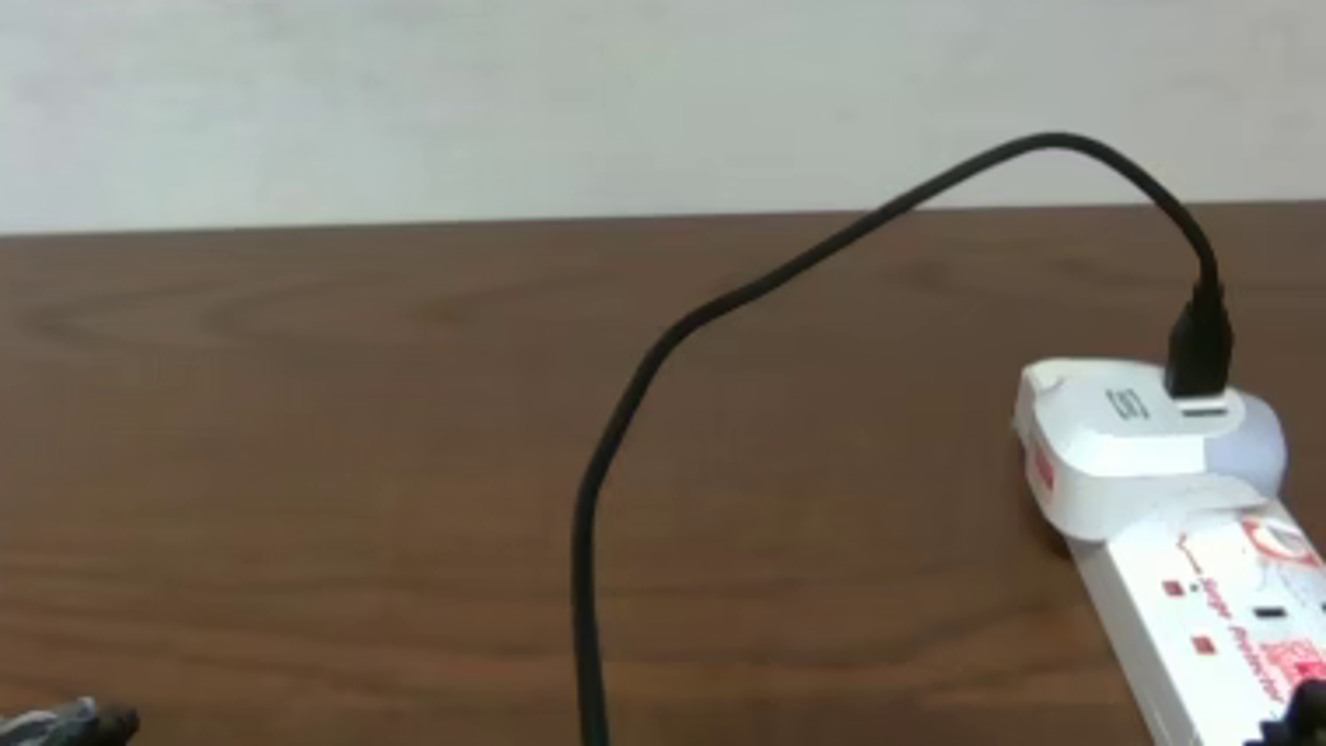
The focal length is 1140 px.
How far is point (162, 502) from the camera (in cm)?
41.4
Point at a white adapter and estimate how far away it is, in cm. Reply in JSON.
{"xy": [1152, 467], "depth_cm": 32.4}
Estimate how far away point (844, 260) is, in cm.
55.8
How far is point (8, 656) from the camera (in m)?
0.348
